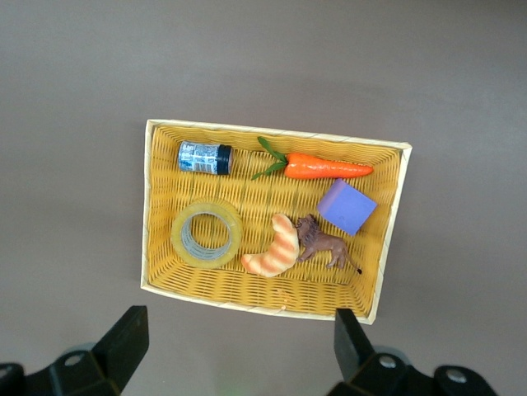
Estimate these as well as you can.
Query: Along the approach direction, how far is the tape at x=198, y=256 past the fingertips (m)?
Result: 0.355 m
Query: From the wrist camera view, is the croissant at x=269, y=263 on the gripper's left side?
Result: No
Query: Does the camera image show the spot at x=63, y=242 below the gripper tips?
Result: No
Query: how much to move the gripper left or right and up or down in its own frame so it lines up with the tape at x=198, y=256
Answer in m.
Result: Left by 0.096 m; down by 0.075 m
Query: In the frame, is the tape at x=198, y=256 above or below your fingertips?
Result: Above
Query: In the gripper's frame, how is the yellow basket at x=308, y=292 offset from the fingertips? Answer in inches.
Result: Right by 3.5 in; down by 5.7 in; forward by 14.5 in
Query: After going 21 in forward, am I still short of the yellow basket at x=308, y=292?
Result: No
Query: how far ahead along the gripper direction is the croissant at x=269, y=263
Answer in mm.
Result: 360 mm
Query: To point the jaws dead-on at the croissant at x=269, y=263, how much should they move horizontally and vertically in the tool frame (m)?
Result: Right by 0.021 m; down by 0.089 m
